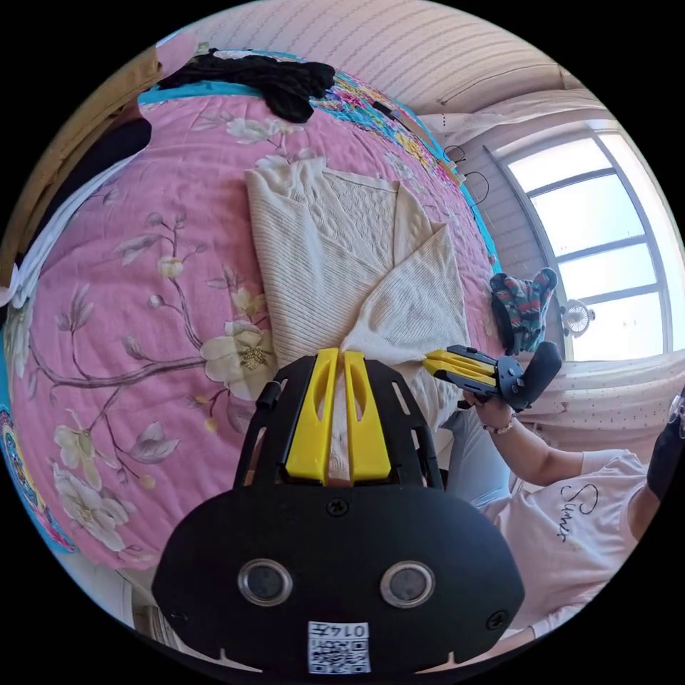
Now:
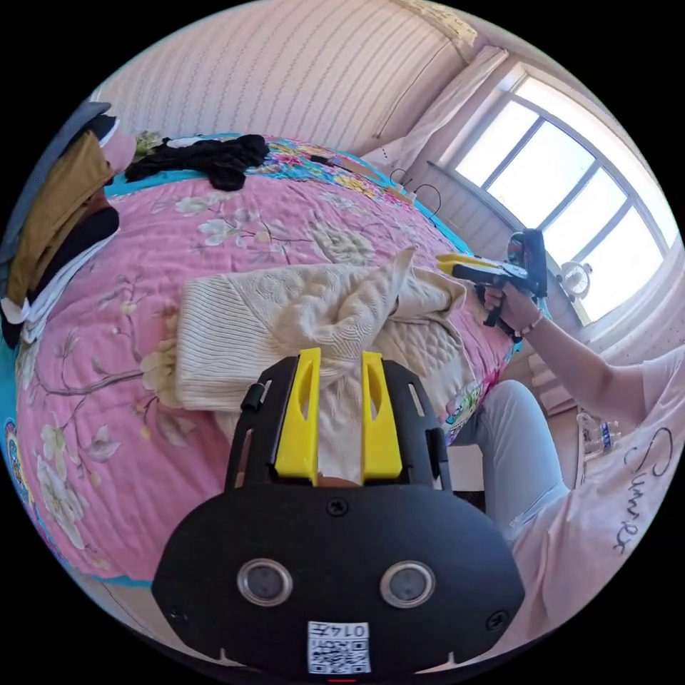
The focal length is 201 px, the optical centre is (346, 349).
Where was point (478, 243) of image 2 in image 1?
[503, 245]
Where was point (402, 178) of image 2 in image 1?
[451, 149]
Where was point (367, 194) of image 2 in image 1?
[423, 164]
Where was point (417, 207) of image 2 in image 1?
[462, 191]
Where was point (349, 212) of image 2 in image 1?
[409, 186]
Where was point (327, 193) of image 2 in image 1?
[391, 154]
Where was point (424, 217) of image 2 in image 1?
[466, 205]
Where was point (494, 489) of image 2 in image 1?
[458, 473]
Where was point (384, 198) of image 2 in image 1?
[436, 171]
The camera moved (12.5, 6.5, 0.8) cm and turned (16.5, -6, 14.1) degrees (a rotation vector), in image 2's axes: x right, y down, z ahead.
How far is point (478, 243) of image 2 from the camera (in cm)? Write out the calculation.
In image 1: (503, 245)
Lens distortion: too large to triangulate
Estimated depth ≈ 136.1 cm
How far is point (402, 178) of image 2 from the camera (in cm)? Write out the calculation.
In image 1: (451, 149)
Lens distortion: too large to triangulate
Estimated depth ≈ 163.8 cm
